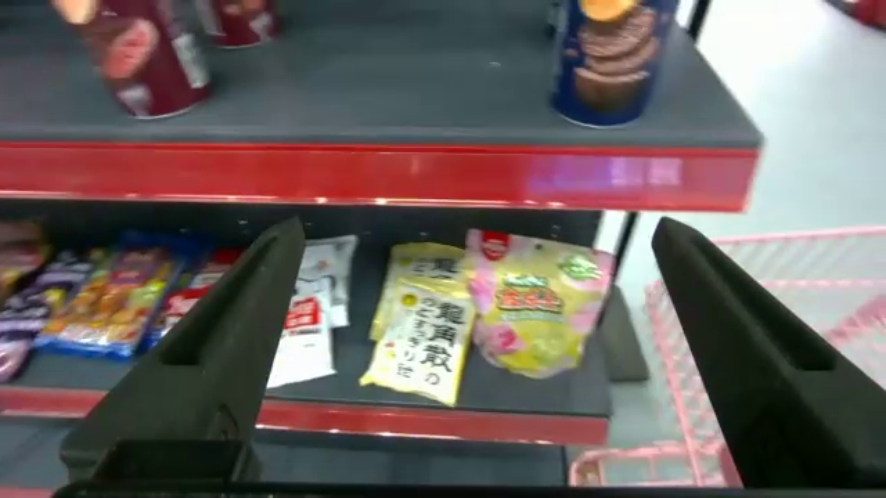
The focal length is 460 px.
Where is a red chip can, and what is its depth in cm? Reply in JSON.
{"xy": [241, 22], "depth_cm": 39.7}
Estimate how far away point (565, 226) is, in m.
0.728
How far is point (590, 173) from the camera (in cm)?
28.9
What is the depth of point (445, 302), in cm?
68.4
